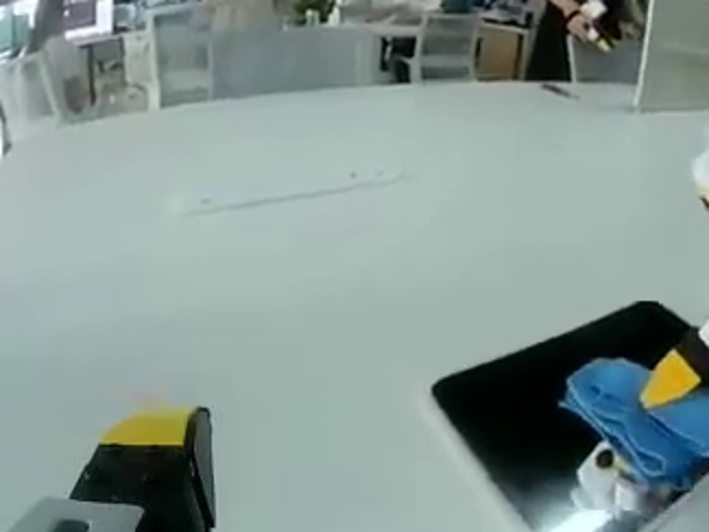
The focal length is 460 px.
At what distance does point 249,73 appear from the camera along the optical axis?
1.104m

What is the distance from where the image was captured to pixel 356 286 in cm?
44.2

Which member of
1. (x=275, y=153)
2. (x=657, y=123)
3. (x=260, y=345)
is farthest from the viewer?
(x=657, y=123)

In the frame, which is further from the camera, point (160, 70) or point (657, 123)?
point (160, 70)

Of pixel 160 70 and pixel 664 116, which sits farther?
pixel 160 70

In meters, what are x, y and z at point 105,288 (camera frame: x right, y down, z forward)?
(-0.276, 0.030, 0.455)

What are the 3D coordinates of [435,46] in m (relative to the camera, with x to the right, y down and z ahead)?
(0.436, -1.305, 2.513)

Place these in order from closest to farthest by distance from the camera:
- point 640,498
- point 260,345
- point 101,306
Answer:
point 640,498
point 260,345
point 101,306

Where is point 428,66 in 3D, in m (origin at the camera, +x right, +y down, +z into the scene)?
(0.409, -1.196, 2.574)

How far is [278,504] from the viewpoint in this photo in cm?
24.8

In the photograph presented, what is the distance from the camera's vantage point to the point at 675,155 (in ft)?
2.501

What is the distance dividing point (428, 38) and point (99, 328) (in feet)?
8.503

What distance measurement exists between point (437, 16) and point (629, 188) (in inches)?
88.47

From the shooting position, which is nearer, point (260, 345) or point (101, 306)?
point (260, 345)

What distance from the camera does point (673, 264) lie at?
434 millimetres

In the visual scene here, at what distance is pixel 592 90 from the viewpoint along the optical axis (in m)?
1.253

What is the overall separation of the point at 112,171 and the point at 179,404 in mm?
616

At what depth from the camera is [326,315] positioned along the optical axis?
408 millimetres

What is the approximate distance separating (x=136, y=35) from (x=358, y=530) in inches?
115.84

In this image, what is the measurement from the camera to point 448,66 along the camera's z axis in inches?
102.45

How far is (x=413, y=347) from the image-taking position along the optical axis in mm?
362

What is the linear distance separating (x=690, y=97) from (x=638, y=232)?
3.071 feet

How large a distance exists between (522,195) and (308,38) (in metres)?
0.790
